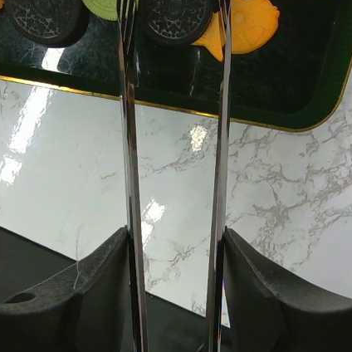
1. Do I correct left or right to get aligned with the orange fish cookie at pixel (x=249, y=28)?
Right.
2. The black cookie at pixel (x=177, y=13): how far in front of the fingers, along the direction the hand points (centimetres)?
13.1 centimetres.
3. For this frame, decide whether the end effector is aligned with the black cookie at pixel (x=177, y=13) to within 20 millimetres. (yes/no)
No.
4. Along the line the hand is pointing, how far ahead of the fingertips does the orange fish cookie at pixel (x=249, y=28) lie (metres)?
0.132 metres.
